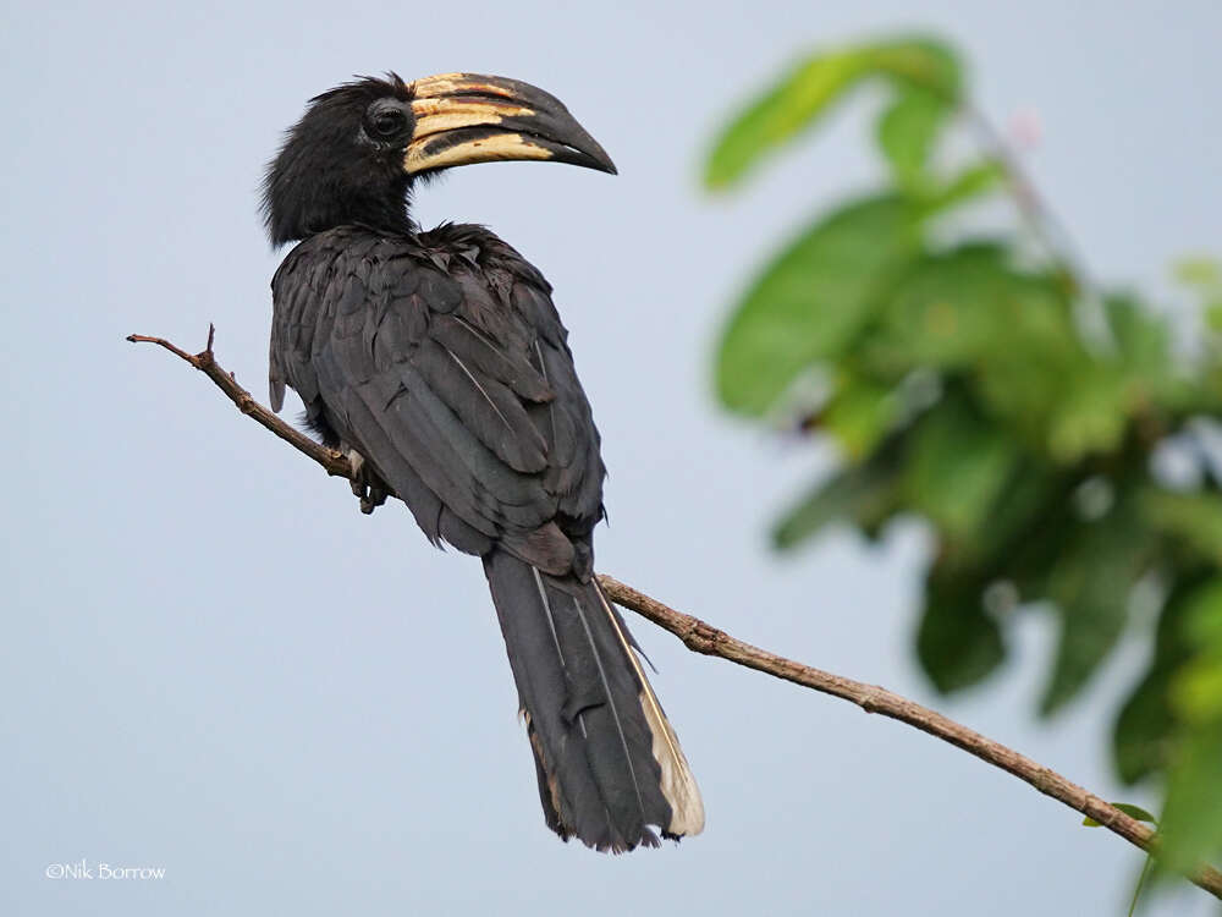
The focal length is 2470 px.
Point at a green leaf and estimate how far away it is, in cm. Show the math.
Pixel: (821, 94)
Endpoints: (709, 155), (943, 45)
Size in pixels = √((943 - 709)² + (155 - 45)²) = 259 px
Real size ≈ 10.0 cm
Depth = focal length × real size / size in pixels = 2470 × 10.0 / 259 = 95.4 cm
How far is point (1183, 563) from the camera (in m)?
0.972
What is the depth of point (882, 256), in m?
0.950
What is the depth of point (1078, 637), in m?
0.972
